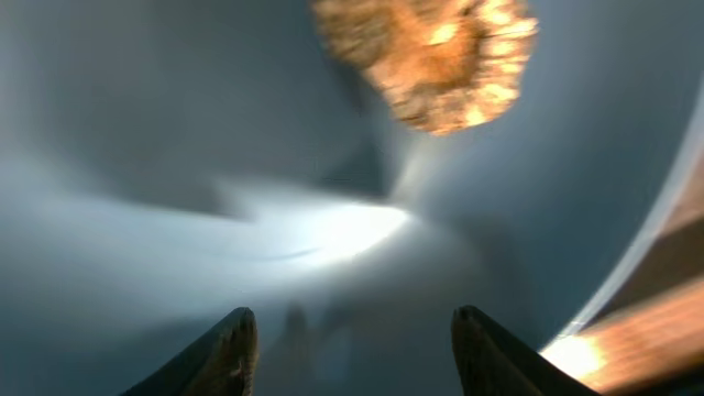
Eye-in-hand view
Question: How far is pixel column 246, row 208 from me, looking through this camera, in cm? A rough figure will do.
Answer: Approximately 12 cm.

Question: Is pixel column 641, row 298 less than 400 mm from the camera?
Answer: yep

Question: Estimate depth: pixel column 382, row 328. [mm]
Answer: 123 mm or so.

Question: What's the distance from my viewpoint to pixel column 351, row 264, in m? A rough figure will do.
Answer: I'd estimate 0.13 m.

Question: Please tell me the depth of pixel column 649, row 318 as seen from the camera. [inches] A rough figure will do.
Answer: 6 in from the camera.

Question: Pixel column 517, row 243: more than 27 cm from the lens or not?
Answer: nope

